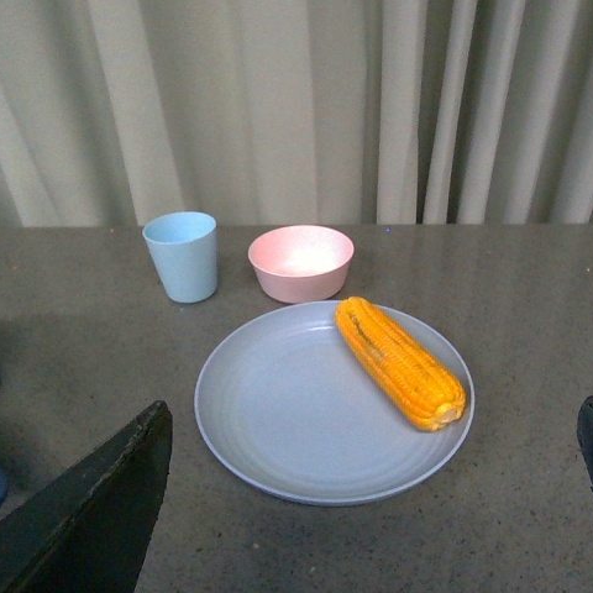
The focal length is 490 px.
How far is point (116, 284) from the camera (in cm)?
59.2
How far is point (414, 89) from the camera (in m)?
0.60
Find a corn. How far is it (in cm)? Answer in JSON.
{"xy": [426, 392], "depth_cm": 37.2}
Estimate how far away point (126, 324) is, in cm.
52.4
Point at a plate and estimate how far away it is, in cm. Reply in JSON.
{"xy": [292, 414], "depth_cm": 40.7}
